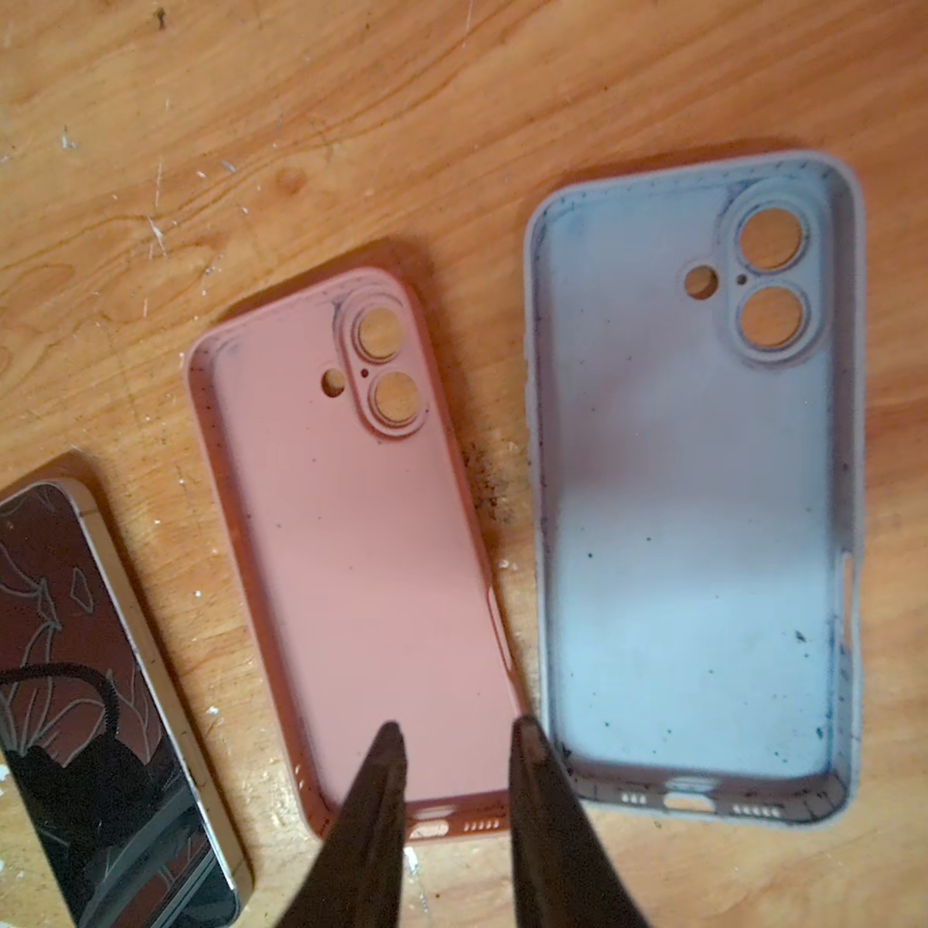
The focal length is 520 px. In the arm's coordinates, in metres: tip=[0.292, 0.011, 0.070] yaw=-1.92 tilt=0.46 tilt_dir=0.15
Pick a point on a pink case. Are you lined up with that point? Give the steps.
Pink case: at (377, 546)
Where the gripper would land: (497, 630)
Offset right in the picture ≈ -0.035 m
Offset up in the picture ≈ 0.020 m
Picture right, in the arm's axes = (cos(yaw), sin(yaw)) = (cos(-1.92), sin(-1.92)) = (-0.342, -0.940)
Picture up, in the arm's axes = (-sin(yaw), cos(yaw)) = (0.940, -0.342)
Move = offset right × picture right + offset up × picture up = -0.035 × (-0.342, -0.940) + 0.020 × (0.940, -0.342) = (0.031, 0.026) m
Goal = tip + move = (0.292, 0.011) + (0.031, 0.026) = (0.323, 0.037) m
Distance to move = √(0.031² + 0.026²) = 0.040 m
Lined up (within 0.02 m)? 0.040 ≥ 0.02, so no
